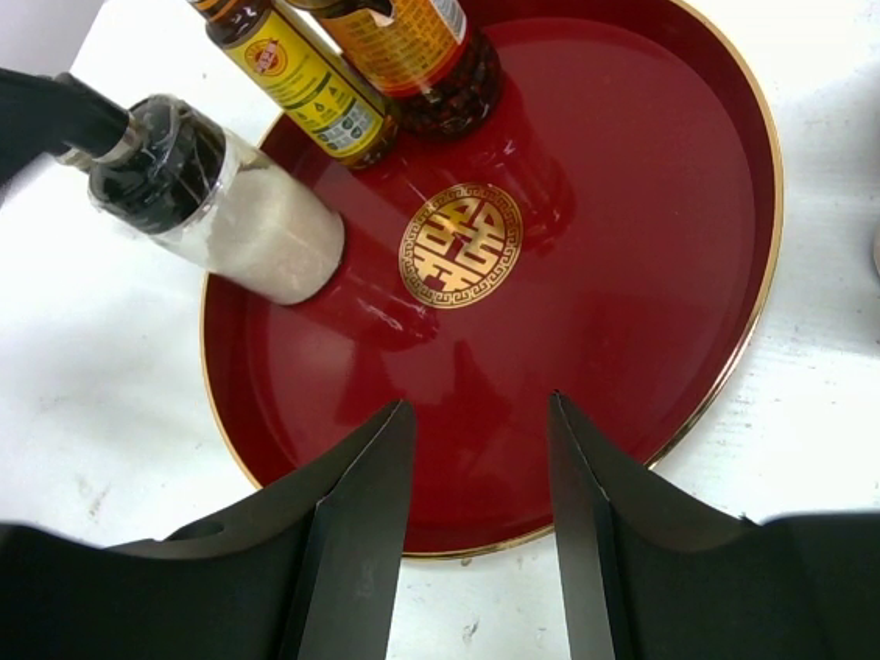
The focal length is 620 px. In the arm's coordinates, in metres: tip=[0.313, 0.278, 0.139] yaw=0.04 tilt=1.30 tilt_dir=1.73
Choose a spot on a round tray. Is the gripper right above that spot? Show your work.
Round tray: at (581, 249)
Going straight down, the gripper lands at: (608, 483)
Offset right in the picture: about -0.001 m
Offset up in the picture: about 0.104 m
Picture right, in the arm's axes = (cos(yaw), sin(yaw)) = (cos(0.04), sin(0.04)) = (0.999, 0.040)
Picture up, in the arm's axes = (-sin(yaw), cos(yaw)) = (-0.040, 0.999)
Move = offset right * picture right + offset up * picture up = -0.001 * (0.999, 0.040) + 0.104 * (-0.040, 0.999) = (-0.005, 0.104) m
Target = tip + move = (0.313, 0.278) + (-0.005, 0.104) = (0.308, 0.382) m
Length of the move = sqrt((-0.005)^2 + 0.104^2) = 0.104 m
Lined up (within 0.02 m)? 0.104 >= 0.02, so no
